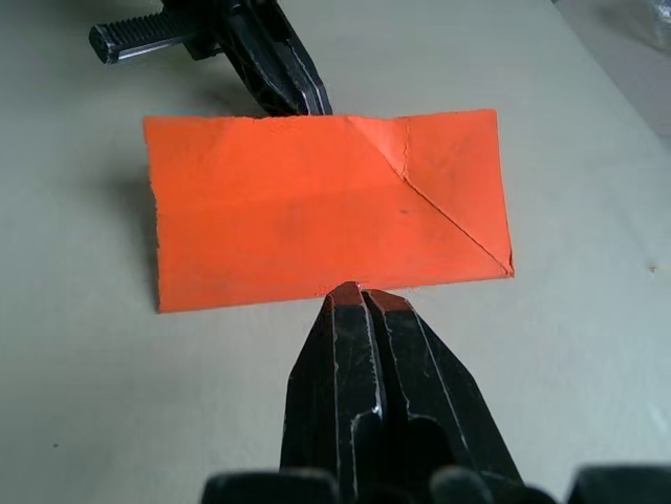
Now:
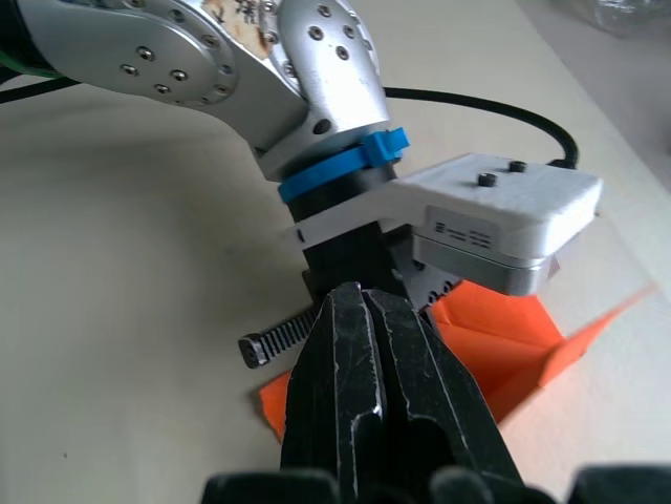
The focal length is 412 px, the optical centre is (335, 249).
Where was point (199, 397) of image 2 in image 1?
[71, 478]
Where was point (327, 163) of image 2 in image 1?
moved
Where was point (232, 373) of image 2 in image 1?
[128, 447]
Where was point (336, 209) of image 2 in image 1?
moved
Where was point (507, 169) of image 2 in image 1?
moved
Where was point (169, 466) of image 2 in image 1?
out of view
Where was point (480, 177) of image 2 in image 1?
moved
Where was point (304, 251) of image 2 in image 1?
moved
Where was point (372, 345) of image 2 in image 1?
on the gripper
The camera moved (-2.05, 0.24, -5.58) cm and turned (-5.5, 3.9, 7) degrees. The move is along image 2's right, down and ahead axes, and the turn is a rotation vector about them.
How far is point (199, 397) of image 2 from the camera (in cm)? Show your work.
Match in image 1: (71, 478)
Lens distortion: small
Corrected for the turn = (71, 478) rotated by (5.5, -3.9, -7) degrees = (73, 469)
Shift in x = 73 − 199 = -126 px
Pixels from centre = 73 − 335 = -262 px
Depth = (focal length × move right − pixels from centre × move ahead) ÷ shift = (412 × (-2.05) − (-262) × (-5.58)) ÷ (-126) = (-844.6 − 1461.96) ÷ (-126) = -2306.56 ÷ (-126) = 18.3 cm
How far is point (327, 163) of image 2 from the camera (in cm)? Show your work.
Match in image 1: it moved, so can't triangulate
Depth ≈ 15.7 cm
